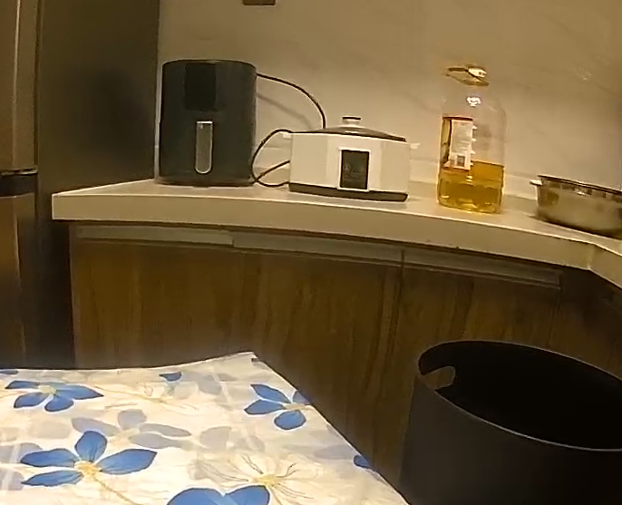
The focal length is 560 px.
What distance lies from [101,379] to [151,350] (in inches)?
17.96

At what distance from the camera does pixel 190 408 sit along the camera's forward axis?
0.519 metres

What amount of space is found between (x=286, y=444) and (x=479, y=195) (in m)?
0.948

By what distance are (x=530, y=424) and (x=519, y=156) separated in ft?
3.546

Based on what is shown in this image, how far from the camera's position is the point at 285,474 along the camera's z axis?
0.408 metres

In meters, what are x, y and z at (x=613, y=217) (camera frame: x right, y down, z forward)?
(0.730, -0.121, 1.219)

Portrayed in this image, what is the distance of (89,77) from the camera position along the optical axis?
1094 mm

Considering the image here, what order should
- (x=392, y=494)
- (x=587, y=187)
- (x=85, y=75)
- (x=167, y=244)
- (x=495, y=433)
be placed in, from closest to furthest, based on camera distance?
(x=495, y=433) → (x=392, y=494) → (x=167, y=244) → (x=85, y=75) → (x=587, y=187)

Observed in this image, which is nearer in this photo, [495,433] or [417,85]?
[495,433]

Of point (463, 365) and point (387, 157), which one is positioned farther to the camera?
point (387, 157)

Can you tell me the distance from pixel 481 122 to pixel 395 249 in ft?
1.591

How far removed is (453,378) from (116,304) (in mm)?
700

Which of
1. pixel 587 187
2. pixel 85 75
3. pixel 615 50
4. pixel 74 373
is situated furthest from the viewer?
pixel 615 50

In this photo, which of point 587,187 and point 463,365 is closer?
point 463,365

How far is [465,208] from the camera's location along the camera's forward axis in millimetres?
1267

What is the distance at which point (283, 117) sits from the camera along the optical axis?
4.858 ft

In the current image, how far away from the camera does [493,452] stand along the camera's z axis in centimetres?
35.3

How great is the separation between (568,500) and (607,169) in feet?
4.464

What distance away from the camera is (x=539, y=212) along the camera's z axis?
4.683 ft

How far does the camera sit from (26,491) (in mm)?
320

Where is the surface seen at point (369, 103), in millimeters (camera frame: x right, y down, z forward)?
(162, -402, 1468)

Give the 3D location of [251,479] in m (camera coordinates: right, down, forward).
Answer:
(-0.043, 0.168, 0.391)

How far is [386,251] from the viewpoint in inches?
38.10
